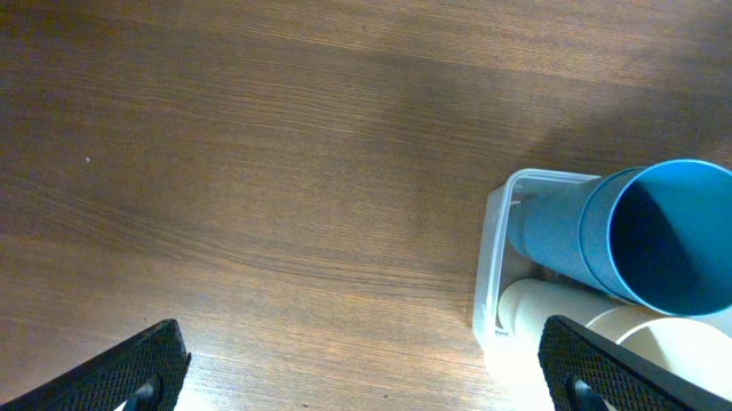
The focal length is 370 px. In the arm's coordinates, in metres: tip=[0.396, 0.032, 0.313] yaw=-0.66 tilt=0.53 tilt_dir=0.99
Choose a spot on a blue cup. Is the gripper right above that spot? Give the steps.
Blue cup: at (629, 232)
Going straight down, the gripper lands at: (378, 258)
Error right in the image: about 0.205 m
Error up in the image: about 0.031 m
Image right, in the arm's axes = (cos(yaw), sin(yaw)) = (cos(-0.66), sin(-0.66)) = (0.790, -0.613)
Image up, in the arm's axes = (-sin(yaw), cos(yaw)) = (0.613, 0.790)
Move = error right * image right + error up * image up = 0.205 * (0.790, -0.613) + 0.031 * (0.613, 0.790) = (0.181, -0.101) m
Target = tip + move = (0.396, 0.032) + (0.181, -0.101) = (0.577, -0.069) m
Length of the move = sqrt(0.181^2 + (-0.101)^2) = 0.207 m
Lined up (within 0.02 m)? 0.207 >= 0.02, so no
